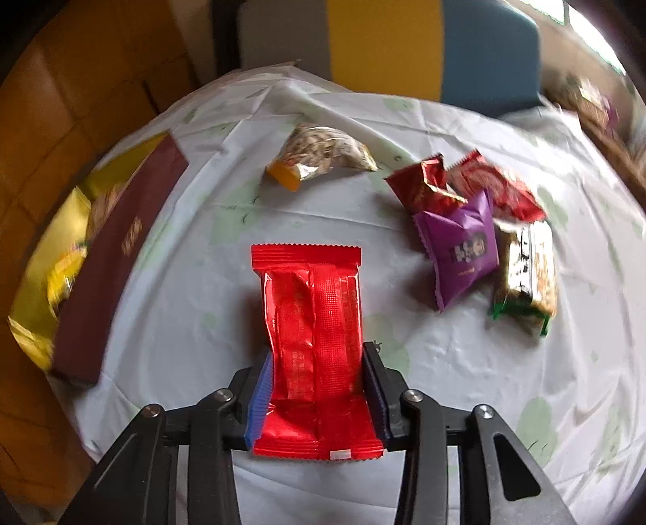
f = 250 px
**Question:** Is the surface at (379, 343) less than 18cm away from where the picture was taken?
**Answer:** yes

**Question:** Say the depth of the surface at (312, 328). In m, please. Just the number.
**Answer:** 0.115

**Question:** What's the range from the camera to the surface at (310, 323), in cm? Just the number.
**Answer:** 11.6

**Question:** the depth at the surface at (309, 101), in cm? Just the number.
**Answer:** 25.6

